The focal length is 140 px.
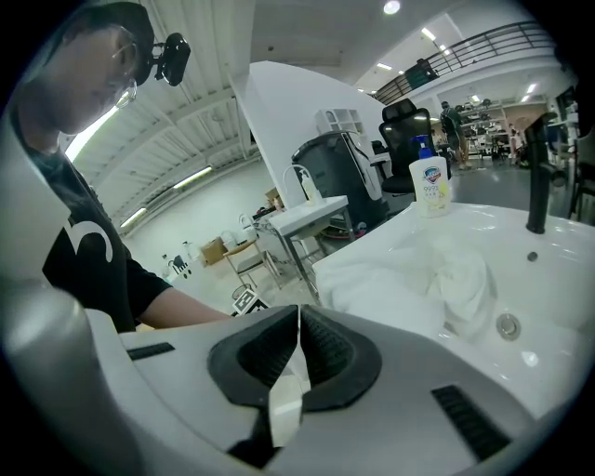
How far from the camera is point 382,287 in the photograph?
17.4cm

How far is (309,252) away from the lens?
1.79 metres

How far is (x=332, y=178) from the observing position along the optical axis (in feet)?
4.00

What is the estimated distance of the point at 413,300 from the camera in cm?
13.6

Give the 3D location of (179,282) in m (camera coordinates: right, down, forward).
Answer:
(-2.113, 0.809, 1.970)

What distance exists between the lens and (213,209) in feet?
13.38

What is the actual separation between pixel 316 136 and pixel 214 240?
4115 mm

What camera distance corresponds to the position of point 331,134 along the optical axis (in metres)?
1.11

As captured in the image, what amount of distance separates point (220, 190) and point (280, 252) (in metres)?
3.60

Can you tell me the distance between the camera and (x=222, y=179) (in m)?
4.01

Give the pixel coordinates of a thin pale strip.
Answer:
(290,395)

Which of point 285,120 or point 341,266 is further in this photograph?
point 285,120

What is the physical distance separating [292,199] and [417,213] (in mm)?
1391

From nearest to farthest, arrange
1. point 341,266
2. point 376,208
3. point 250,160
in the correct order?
1. point 341,266
2. point 376,208
3. point 250,160

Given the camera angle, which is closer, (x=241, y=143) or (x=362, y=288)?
(x=362, y=288)

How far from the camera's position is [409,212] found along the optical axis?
35.0cm

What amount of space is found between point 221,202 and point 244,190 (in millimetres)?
825

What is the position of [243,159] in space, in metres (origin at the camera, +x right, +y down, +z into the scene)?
(-1.814, -2.475, 4.003)
